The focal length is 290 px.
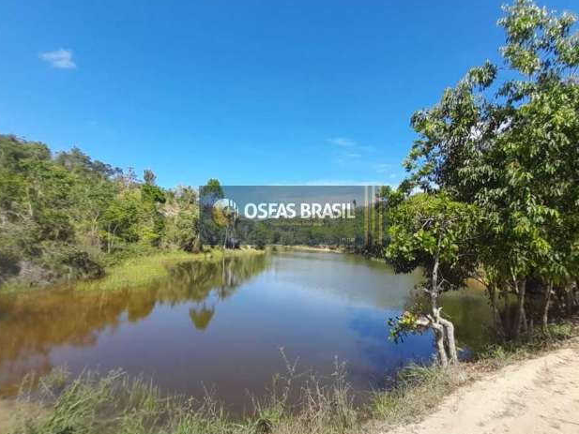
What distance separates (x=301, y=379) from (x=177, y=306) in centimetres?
791

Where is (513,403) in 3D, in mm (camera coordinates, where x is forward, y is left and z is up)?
(3245, -2554, -2125)

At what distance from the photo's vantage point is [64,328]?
894 centimetres

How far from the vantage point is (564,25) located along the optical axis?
4.72m

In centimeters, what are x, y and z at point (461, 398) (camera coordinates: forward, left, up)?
(353, -212, -225)

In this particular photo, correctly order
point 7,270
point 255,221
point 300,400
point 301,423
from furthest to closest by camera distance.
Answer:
point 255,221 → point 7,270 → point 300,400 → point 301,423

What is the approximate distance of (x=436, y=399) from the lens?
11.9 feet

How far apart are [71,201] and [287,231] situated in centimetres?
4772

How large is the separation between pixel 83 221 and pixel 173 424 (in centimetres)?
1740

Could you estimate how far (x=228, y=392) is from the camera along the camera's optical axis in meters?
5.68

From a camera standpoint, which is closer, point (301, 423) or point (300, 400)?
point (301, 423)

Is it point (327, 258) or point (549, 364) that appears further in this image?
point (327, 258)

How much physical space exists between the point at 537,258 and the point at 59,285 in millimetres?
17068

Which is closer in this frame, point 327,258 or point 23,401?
point 23,401

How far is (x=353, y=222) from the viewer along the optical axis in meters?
54.6

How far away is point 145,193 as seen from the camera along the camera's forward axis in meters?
40.5

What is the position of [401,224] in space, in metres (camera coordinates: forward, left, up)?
(4.94, -1.93, -0.13)

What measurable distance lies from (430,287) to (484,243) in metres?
1.72

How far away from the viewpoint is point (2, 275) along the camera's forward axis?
480 inches

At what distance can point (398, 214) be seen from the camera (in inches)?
196

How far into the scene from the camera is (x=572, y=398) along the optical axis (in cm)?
322

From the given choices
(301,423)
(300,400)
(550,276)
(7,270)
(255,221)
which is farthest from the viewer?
(255,221)

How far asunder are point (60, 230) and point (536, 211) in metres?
18.1
